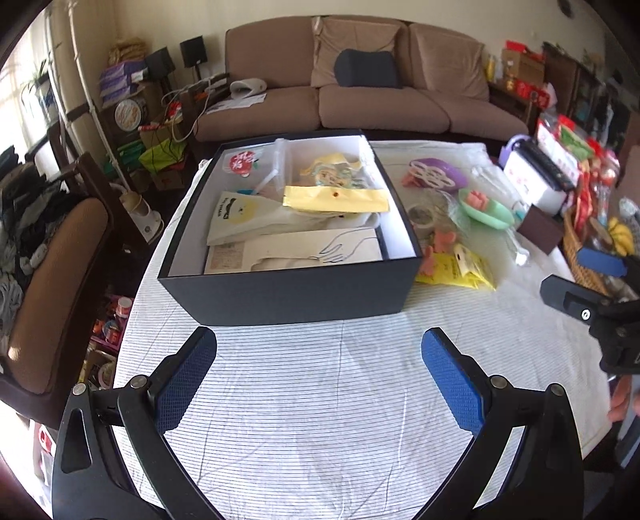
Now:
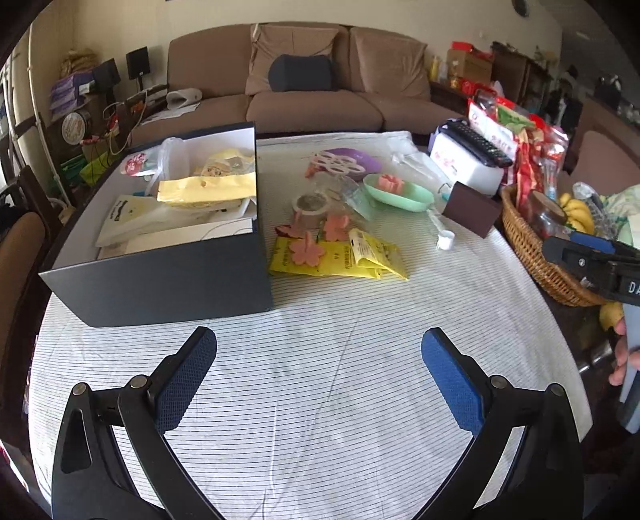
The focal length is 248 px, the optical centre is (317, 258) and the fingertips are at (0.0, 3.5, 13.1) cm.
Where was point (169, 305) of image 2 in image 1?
[311, 309]
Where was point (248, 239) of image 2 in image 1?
[415, 261]
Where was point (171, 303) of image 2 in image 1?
[313, 308]
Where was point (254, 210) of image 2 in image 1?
[376, 221]
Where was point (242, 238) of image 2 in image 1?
[409, 260]
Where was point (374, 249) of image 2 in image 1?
[476, 263]
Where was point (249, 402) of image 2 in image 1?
[385, 390]
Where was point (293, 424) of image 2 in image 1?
[418, 406]
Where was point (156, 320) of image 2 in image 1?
[287, 321]
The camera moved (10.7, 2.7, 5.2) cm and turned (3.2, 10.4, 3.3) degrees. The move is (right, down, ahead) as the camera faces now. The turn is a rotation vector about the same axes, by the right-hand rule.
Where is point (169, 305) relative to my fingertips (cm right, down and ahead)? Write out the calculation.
In image 1: (311, 309)
Lens distortion: too large to triangulate
Depth ≈ 22.7 cm
Right of the camera ≈ -15.8 cm
Down from the camera ≈ 5.0 cm
Offset = (right, down, depth) - fingertips = (-15.8, 5.0, 22.7) - (0.0, 3.5, 13.1) = (-15.8, 1.5, 9.6) cm
Would closing now pinch that exact spot? no
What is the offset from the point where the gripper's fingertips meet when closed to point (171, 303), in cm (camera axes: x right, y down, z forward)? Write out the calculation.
In image 1: (313, 308)
Lens distortion: too large to triangulate
Depth ≈ 22.5 cm
Right of the camera ≈ -15.5 cm
Down from the camera ≈ 4.8 cm
Offset = (right, down, depth) - fingertips = (-15.5, 4.8, 22.5) - (0.0, 3.5, 13.1) = (-15.5, 1.3, 9.4) cm
Would closing now pinch that exact spot? no
